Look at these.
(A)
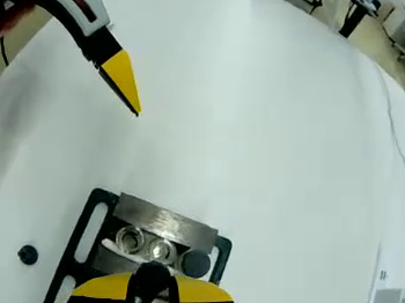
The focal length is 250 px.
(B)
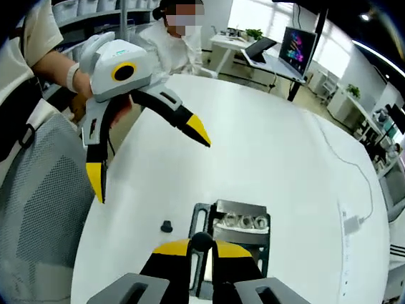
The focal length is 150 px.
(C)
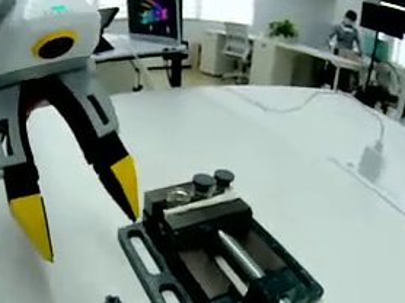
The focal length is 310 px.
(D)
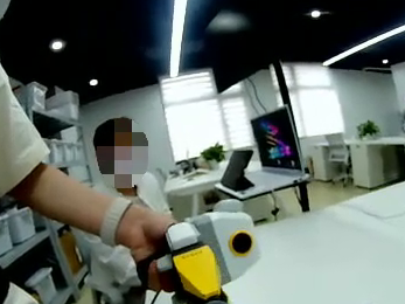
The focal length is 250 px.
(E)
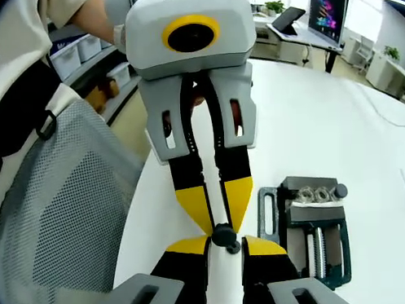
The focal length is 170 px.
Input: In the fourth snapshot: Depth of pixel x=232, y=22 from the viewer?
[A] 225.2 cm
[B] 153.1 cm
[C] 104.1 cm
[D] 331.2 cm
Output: C
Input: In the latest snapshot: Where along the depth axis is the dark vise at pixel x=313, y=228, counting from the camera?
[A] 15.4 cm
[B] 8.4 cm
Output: A
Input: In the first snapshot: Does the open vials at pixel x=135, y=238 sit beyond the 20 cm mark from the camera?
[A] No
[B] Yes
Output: A
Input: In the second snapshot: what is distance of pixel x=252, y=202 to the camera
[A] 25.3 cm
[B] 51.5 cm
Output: A
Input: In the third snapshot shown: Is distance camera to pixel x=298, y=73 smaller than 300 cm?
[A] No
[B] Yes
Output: A
